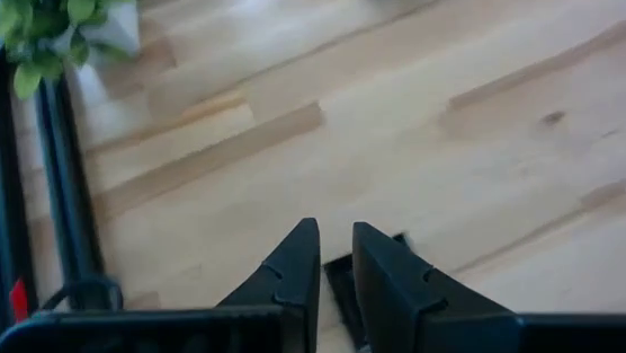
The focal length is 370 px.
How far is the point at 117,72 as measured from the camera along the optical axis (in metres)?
0.33

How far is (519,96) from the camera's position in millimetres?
290

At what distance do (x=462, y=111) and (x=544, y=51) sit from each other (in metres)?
0.09

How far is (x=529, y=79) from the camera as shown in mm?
294

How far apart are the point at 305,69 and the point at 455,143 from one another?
139 millimetres

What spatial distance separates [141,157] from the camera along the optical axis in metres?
0.30

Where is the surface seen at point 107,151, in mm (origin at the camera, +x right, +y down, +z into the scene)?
(-178, -21, 310)

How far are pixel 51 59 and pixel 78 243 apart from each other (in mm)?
135

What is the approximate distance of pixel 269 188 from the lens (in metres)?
0.29

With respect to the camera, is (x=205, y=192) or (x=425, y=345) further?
(x=205, y=192)

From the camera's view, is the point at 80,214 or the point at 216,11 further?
the point at 216,11

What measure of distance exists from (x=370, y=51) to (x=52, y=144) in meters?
0.28

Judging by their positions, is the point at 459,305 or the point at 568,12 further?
the point at 568,12

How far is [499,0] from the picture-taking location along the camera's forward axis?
1.045ft

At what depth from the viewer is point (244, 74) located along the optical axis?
12.58 inches

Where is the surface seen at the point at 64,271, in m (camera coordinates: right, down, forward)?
(-0.181, 0.069, 0.260)

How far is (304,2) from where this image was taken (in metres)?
0.34

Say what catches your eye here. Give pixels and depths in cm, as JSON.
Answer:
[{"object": "black rail", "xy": [18, 300], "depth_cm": 25.5}]
